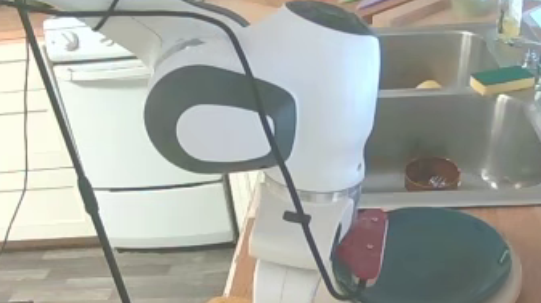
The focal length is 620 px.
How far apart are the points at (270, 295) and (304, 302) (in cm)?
2.7
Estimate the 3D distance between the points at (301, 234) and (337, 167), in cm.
6.0
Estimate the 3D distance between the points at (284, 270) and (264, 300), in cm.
2.9
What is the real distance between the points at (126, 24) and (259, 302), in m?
0.254
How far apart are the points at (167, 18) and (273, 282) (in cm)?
23.9
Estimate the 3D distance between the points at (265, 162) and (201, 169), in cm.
4.8
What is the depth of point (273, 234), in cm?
47.5
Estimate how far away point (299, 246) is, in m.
0.468
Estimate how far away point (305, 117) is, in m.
0.456
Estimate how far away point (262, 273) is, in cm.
48.0
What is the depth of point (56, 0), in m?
0.491
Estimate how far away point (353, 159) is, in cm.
49.1
